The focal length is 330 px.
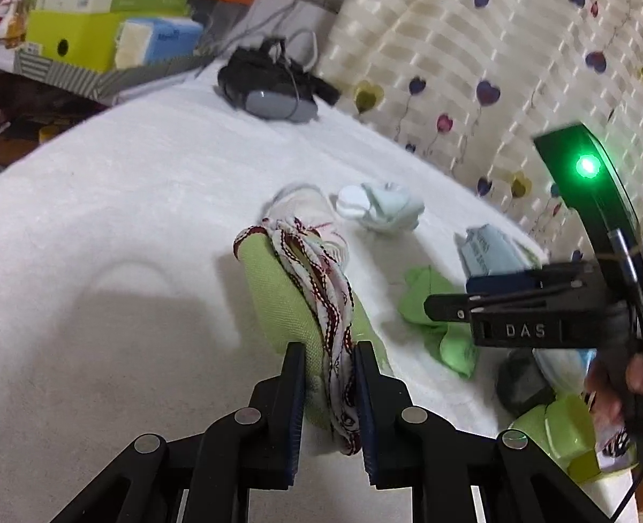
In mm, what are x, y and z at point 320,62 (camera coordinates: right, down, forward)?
(-3, -382, 552)

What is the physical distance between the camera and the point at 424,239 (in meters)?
0.35

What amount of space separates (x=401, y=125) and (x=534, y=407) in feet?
2.10

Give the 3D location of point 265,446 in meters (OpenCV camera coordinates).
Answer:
(-0.013, 0.043, 0.068)

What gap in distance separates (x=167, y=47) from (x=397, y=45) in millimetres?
454

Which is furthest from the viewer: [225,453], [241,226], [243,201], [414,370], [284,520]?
[243,201]

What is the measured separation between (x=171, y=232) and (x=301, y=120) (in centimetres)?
30.6

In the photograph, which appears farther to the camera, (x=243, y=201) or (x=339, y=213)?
(x=339, y=213)

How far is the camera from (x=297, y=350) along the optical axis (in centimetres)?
10.9

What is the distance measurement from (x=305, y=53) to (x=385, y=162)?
1.211 ft

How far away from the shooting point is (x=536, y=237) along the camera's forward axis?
32.94 inches

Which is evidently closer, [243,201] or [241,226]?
[241,226]

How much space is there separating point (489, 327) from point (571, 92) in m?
0.81

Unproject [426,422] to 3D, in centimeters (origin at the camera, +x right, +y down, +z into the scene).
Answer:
(2.6, 3.9, 7.1)

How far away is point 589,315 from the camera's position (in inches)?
4.07

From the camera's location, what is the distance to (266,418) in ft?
0.25

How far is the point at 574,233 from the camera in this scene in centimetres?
79.4

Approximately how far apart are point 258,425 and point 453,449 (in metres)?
0.05

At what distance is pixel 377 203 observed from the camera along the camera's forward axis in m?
0.30

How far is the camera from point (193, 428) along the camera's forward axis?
0.13 metres

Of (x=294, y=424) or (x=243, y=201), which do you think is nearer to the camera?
(x=294, y=424)

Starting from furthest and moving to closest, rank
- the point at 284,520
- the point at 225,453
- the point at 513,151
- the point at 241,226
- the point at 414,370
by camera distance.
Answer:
the point at 513,151, the point at 241,226, the point at 414,370, the point at 284,520, the point at 225,453

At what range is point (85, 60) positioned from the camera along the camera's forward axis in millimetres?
286
